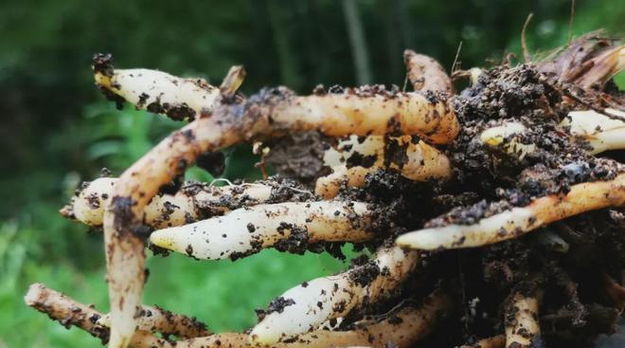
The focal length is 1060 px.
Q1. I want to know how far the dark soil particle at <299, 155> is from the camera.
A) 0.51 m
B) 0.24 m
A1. B

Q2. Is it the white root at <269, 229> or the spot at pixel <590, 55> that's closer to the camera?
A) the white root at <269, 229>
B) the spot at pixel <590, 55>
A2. A

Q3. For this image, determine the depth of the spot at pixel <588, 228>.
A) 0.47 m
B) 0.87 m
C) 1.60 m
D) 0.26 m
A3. D

